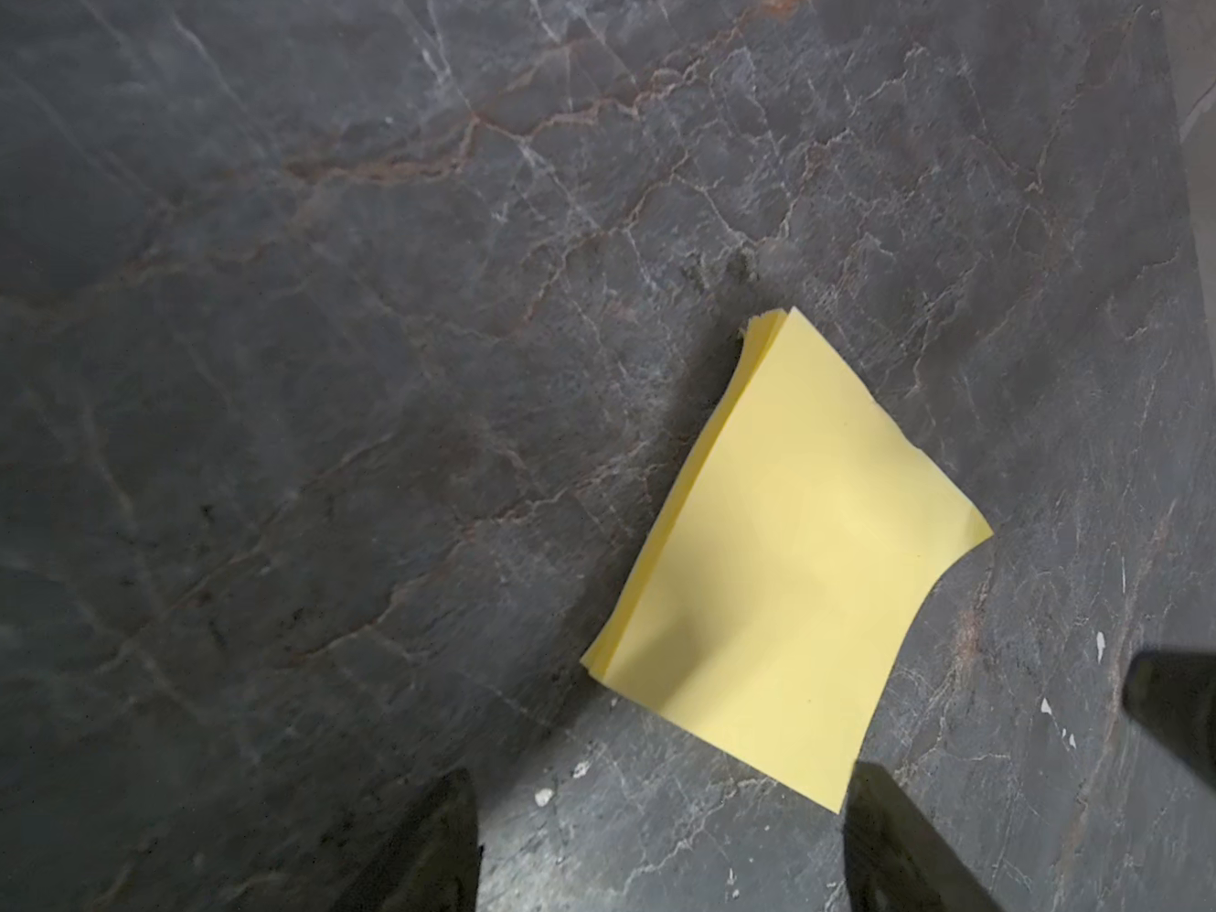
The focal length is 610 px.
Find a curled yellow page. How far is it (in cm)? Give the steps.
Pixel: (814, 525)
Opposite edges: (700, 737), (881, 408)
Apparent span = √((881 - 700)² + (737 - 408)²) = 376 px
Actual span ≈ 7.3 cm
Distance from the camera = focal length × actual span / apparent span = 610 × 7.3 / 376 = 11.8 cm
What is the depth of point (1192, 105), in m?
0.342
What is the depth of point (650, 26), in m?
0.119
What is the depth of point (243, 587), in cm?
7.9
